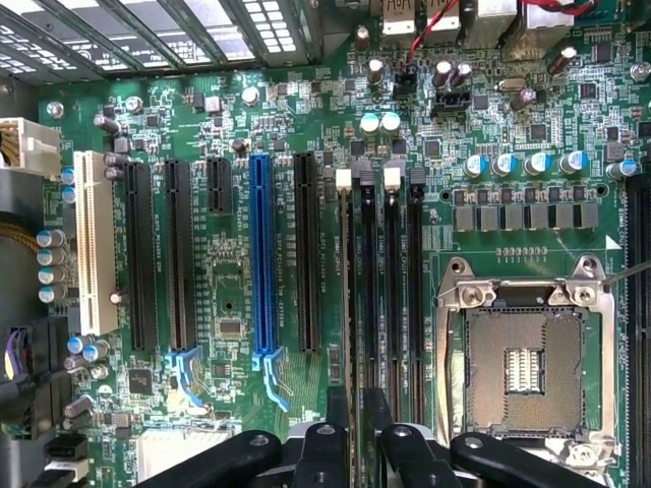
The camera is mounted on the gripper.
* **closest between point <486, 464> and point <267, 374>:** Point <486, 464>.
* **the capacitor tops at <390, 122> camera distance:** 0.174 meters.
* **3D distance between the vent slats at <203, 29> and point <486, 464>:** 0.171 meters.
* **the vent slats at <203, 29> distance to camera:** 0.156 meters.
* **camera depth of point <315, 365>:** 0.190 meters.
* **point <506, 17> z distance from camera:** 0.152 meters.
* **point <564, 419> z-depth:** 0.177 meters.
